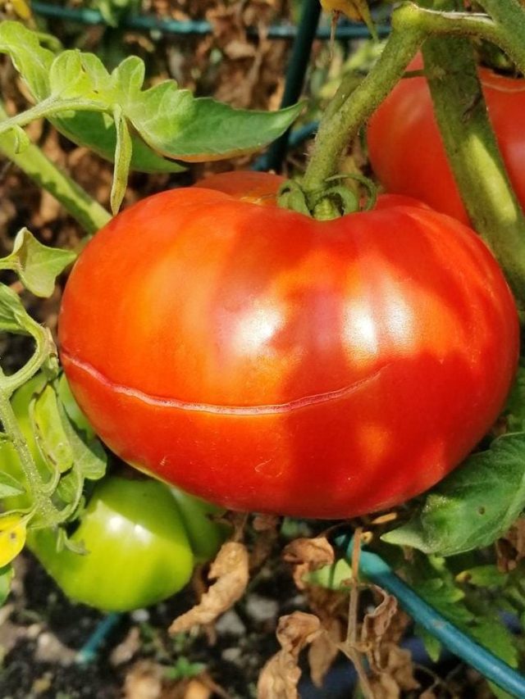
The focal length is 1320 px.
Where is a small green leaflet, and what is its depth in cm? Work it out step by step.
Location: (51, 431)
Edge pixels: (40, 392), (62, 473)
Span in pixels = √((62 − 40)² + (473 − 392)²) = 84 px
Real span ≈ 2.1 cm
Depth = focal length × real span / span in pixels = 1320 × 2.1 / 84 = 33.0 cm
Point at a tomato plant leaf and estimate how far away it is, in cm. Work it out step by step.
Location: (203, 124)
Edge pixels: (130, 118), (283, 131)
Span in pixels = √((283 − 130)² + (131 − 118)²) = 154 px
Real span ≈ 3.5 cm
Depth = focal length × real span / span in pixels = 1320 × 3.5 / 154 = 30.0 cm
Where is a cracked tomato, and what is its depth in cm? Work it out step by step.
Location: (289, 350)
Edge pixels: (59, 330), (515, 366)
Span in pixels = √((515 − 59)² + (366 − 330)²) = 457 px
Real span ≈ 9.7 cm
Depth = focal length × real span / span in pixels = 1320 × 9.7 / 457 = 28.0 cm
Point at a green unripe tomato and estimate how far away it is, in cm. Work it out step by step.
Location: (121, 548)
Edge pixels: (51, 574), (184, 525)
Span in pixels = √((184 − 51)² + (574 − 525)²) = 142 px
Real span ≈ 4.1 cm
Depth = focal length × real span / span in pixels = 1320 × 4.1 / 142 = 38.1 cm
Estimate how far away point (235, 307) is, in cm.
27.4
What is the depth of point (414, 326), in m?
0.278
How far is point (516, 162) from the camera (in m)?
0.322
